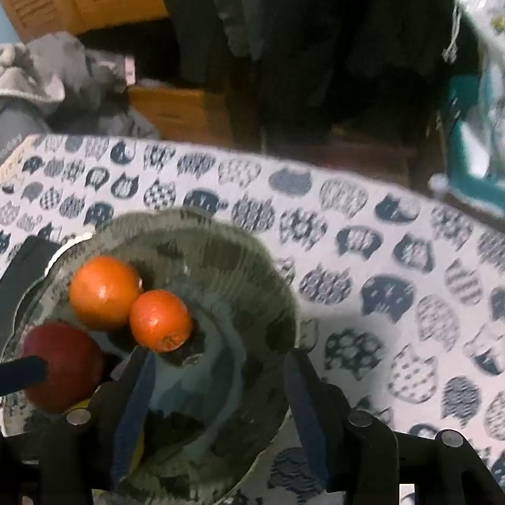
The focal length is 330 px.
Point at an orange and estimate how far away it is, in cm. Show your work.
Pixel: (159, 320)
Edge pixels: (147, 292), (172, 350)
Size in pixels = √((172 − 147)² + (350 − 292)²) = 63 px
True size ≈ 4.7 cm
Distance from the camera = focal length × true size ÷ size in pixels = 330 × 4.7 ÷ 63 = 24.6 cm
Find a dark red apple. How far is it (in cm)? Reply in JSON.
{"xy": [74, 358], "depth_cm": 21.3}
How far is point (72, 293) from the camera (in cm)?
25.1
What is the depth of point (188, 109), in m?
0.734
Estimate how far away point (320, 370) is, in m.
0.206
